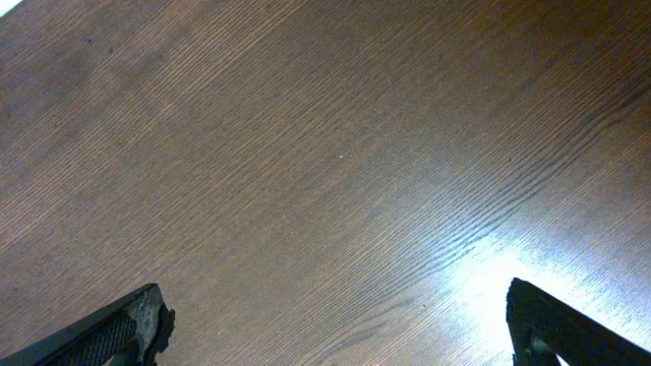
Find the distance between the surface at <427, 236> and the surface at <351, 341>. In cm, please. 12.2
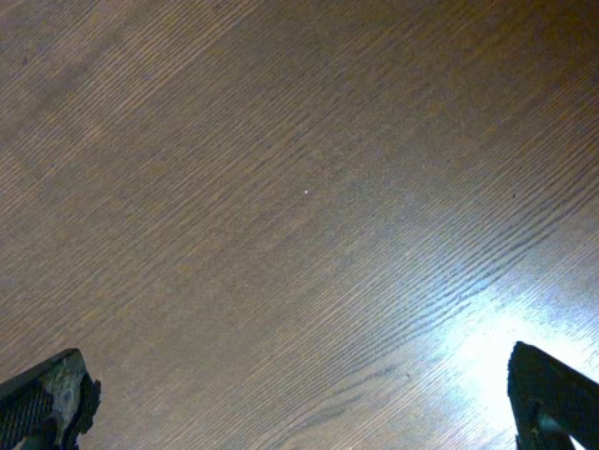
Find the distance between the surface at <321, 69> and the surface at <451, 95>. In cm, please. 10.1
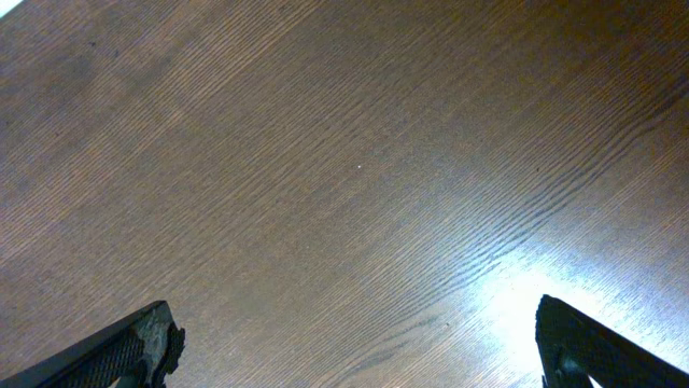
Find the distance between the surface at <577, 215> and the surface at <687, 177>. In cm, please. 11.3
